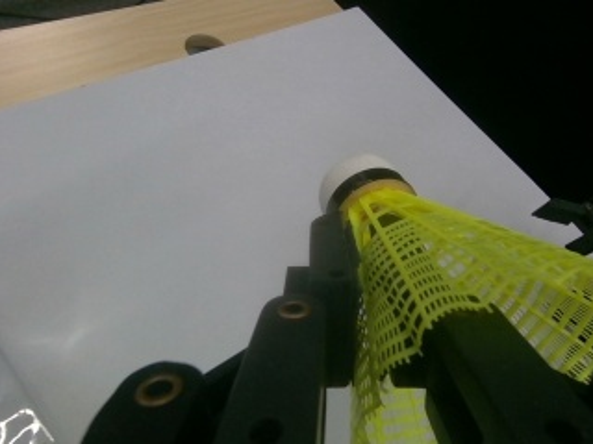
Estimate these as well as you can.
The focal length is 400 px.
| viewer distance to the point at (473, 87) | 0.825 meters |
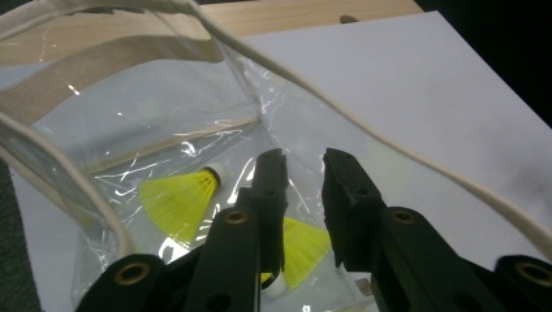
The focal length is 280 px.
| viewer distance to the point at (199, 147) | 0.324 meters |
